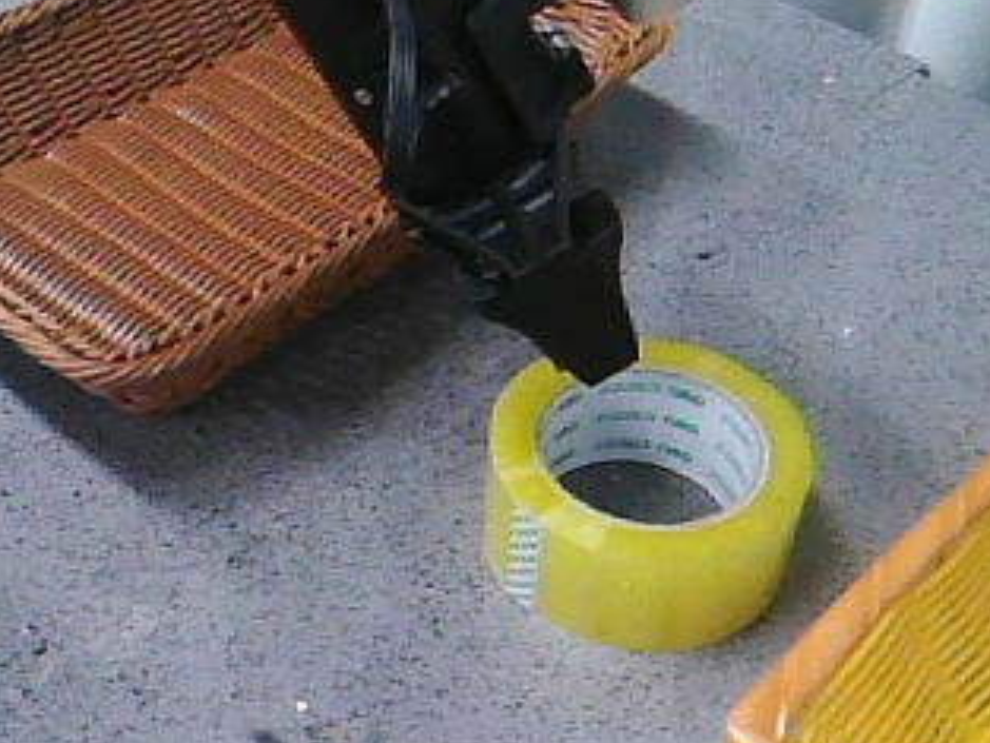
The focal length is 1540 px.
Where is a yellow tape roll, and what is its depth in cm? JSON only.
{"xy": [608, 577], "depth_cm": 51.9}
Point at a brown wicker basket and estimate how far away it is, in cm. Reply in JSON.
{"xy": [124, 172], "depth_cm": 72.8}
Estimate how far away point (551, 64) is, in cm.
47.3
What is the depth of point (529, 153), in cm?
47.9
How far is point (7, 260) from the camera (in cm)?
68.6
